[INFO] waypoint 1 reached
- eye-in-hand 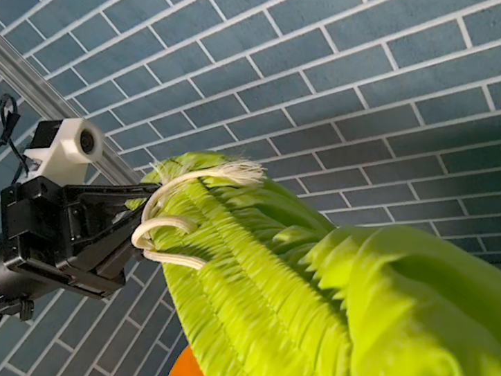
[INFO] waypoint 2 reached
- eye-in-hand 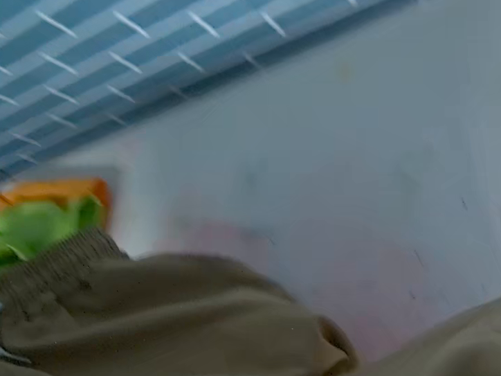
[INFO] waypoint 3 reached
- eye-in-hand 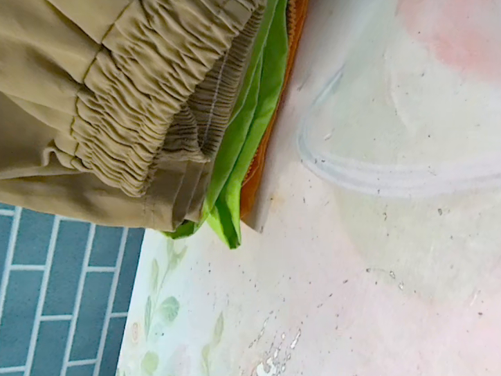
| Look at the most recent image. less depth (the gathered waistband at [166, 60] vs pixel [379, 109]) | gathered waistband at [166, 60] |
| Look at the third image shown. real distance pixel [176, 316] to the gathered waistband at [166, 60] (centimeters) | 35.8 |
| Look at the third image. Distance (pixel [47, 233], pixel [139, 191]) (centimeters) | 42.6 |
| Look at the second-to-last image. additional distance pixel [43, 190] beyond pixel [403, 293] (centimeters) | 35.1 |
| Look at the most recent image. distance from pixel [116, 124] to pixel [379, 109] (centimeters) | 15.4 |
